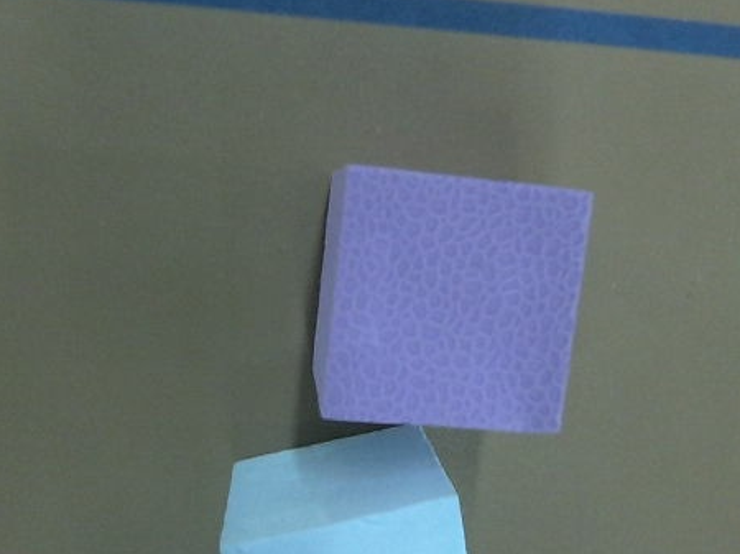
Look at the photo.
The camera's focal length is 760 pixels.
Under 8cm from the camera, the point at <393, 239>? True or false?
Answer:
false
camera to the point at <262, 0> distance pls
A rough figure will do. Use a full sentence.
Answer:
Judging by eye, the point at <262, 0> is 23cm from the camera.
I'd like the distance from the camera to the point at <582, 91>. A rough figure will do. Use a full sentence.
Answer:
Looking through the camera, the point at <582, 91> is about 24cm away.
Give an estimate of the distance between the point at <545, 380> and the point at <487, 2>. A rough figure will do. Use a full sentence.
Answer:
Measured point to point, the point at <545, 380> and the point at <487, 2> are 12cm apart.
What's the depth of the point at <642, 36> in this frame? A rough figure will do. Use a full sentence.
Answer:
In camera coordinates, the point at <642, 36> has a depth of 24cm.
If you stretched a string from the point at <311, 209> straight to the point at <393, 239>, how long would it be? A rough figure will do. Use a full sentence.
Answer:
From the point at <311, 209> to the point at <393, 239> it is 6cm.
